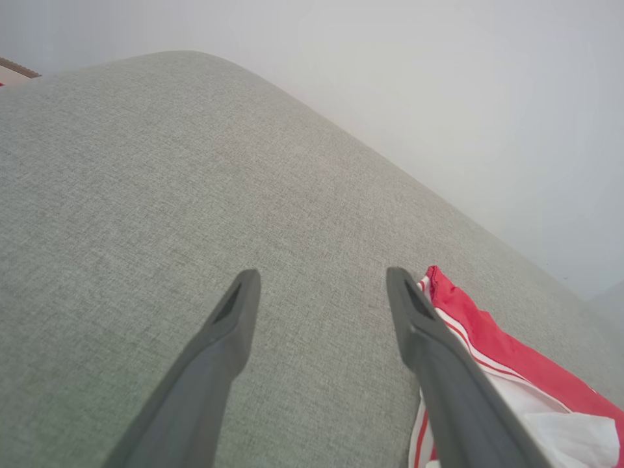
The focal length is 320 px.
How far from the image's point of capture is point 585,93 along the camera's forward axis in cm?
49.0

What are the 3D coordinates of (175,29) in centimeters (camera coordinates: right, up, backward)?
(-26.5, 39.7, -60.8)

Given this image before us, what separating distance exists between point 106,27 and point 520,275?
87.2 cm

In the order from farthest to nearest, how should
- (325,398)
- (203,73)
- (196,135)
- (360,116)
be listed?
(360,116)
(203,73)
(196,135)
(325,398)

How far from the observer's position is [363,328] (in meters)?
0.21

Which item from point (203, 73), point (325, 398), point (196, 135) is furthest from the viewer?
point (203, 73)

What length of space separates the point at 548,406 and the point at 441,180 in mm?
498

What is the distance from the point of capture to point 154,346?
15.5cm

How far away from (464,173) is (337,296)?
0.52 meters

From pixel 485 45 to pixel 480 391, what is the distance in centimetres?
60.1

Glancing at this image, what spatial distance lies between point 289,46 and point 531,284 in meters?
0.54

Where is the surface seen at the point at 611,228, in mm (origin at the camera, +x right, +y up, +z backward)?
(619, 11, -612)

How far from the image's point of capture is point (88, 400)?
13.4 centimetres

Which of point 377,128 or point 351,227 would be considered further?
point 377,128

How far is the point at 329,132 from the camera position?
40.3 centimetres

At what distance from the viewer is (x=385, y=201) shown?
332 mm

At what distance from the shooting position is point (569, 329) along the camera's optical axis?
333 mm

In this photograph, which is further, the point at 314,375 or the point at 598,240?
the point at 598,240

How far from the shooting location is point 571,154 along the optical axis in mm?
551

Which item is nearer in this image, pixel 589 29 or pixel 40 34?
pixel 589 29

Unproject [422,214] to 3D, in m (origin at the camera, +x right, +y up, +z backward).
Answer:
(0.125, 0.022, -0.354)

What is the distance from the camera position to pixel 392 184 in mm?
376

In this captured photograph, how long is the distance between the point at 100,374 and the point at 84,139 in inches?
6.18
